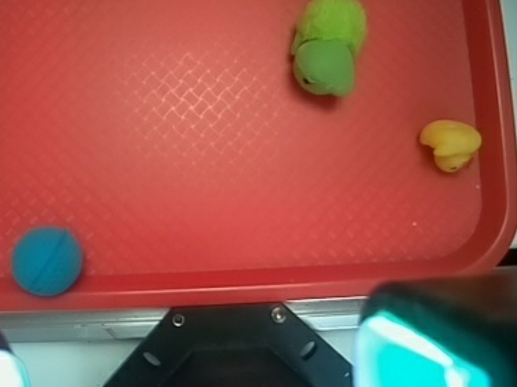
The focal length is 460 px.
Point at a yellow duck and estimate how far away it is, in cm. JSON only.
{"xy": [448, 142], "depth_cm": 29.4}
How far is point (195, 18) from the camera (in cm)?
31.3
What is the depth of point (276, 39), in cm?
31.2
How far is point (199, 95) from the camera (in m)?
0.309
